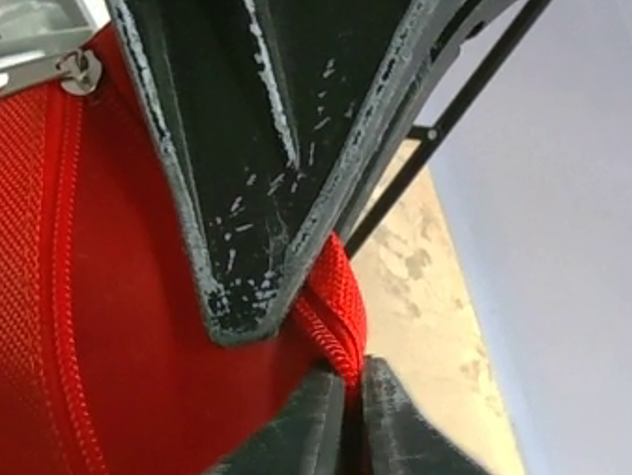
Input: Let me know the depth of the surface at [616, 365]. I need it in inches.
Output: Roughly 28.0 inches.
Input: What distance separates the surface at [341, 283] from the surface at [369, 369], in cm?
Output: I'd say 1.7 centimeters.
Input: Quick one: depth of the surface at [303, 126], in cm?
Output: Approximately 13.8 centimeters.
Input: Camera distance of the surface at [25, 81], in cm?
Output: It's 15.2 centimeters away.
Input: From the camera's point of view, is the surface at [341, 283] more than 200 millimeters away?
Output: no
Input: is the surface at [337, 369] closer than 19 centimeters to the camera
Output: yes
